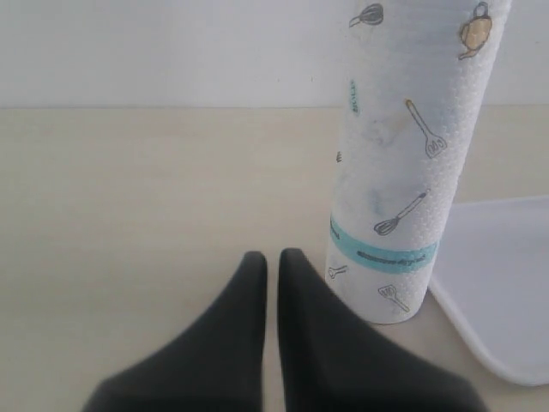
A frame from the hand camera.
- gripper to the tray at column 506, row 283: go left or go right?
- right
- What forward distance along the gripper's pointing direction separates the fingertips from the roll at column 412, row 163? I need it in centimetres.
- 13.6 cm
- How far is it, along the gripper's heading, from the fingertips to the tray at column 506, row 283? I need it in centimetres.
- 20.9 cm
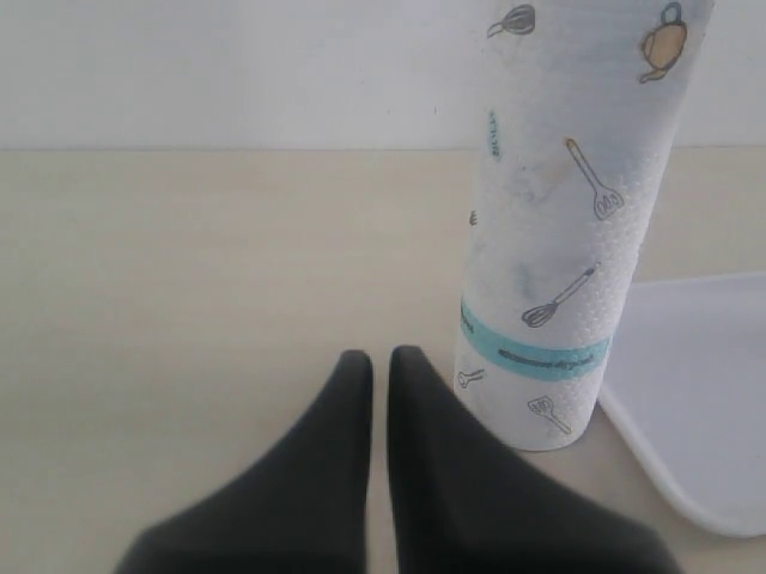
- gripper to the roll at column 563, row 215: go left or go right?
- right
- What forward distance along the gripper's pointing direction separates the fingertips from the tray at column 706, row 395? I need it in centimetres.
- 20.9 cm
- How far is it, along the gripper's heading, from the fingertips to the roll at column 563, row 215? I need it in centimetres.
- 13.5 cm
